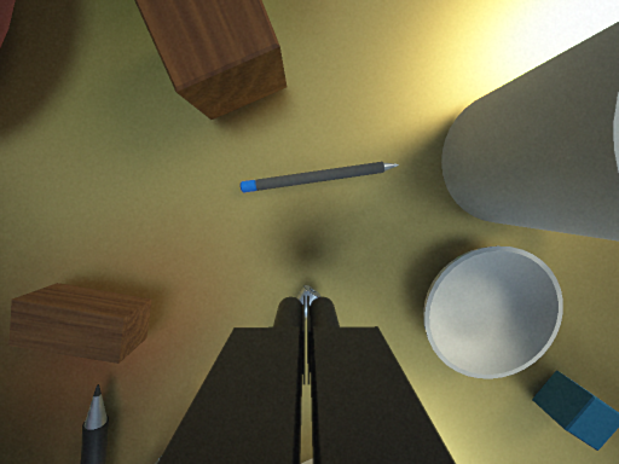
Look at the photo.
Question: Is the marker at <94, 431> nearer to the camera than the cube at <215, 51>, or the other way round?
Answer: I'd say the cube.

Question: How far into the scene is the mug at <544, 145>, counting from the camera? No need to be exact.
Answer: 4 in or so.

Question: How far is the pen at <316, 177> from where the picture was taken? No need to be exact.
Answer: Around 7 in.

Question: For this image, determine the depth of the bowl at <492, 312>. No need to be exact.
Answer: It's roughly 8 in from the lens.

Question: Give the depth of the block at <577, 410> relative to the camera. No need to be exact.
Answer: I'd estimate 7 in.

